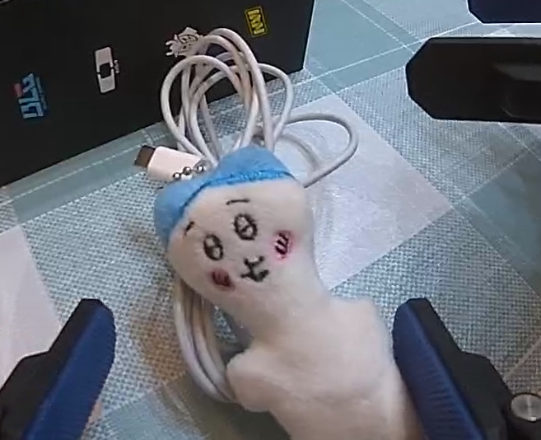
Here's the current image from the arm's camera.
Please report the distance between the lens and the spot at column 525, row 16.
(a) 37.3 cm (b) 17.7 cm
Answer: (b)
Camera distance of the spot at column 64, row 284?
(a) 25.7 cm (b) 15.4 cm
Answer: (b)
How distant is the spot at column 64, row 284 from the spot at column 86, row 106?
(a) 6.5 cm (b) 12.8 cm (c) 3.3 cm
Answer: (a)
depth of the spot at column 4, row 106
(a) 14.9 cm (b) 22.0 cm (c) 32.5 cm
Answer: (a)
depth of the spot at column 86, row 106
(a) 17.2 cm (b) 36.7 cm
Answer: (a)
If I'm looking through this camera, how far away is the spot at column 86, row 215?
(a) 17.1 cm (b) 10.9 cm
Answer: (a)
